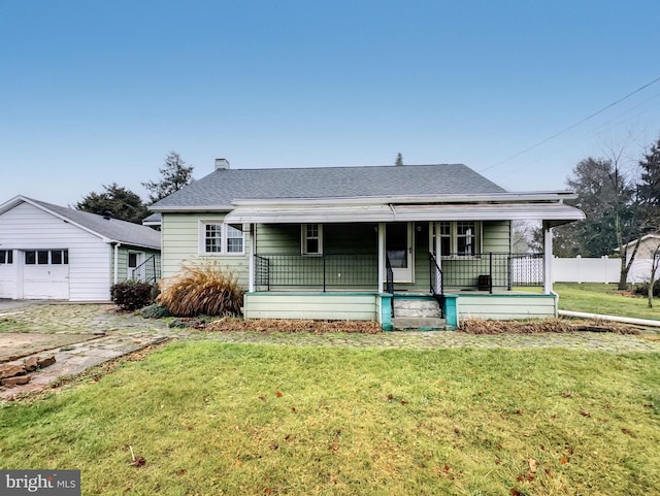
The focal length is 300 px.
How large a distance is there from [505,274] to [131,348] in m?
10.5

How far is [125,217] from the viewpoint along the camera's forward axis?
99.5 feet

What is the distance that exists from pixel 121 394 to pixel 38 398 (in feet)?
2.82

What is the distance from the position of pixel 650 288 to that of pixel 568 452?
41.3ft

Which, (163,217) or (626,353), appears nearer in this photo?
(626,353)

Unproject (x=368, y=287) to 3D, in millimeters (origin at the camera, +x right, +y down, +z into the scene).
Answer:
(1292, 1309, 10078)

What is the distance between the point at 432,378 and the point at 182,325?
6252mm

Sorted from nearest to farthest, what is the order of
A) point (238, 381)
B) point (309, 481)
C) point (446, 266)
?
point (309, 481) → point (238, 381) → point (446, 266)

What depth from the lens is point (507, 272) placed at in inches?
382

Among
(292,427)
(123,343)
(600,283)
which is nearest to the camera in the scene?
(292,427)

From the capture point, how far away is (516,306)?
771 centimetres

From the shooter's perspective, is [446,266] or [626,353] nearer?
[626,353]

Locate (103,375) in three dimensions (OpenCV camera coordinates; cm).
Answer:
(-306, 173, 407)

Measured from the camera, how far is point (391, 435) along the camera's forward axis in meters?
2.76

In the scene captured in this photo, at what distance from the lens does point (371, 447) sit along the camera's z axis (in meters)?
2.59

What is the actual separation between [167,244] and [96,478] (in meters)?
10.1

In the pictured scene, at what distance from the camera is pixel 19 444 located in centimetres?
256

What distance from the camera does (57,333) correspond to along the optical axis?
6691mm

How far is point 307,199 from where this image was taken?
883cm

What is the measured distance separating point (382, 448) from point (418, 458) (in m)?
0.30

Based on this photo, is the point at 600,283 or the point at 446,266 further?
the point at 600,283

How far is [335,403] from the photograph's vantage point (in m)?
3.35

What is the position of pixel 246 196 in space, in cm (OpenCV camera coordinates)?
(-320, -199, 1164)
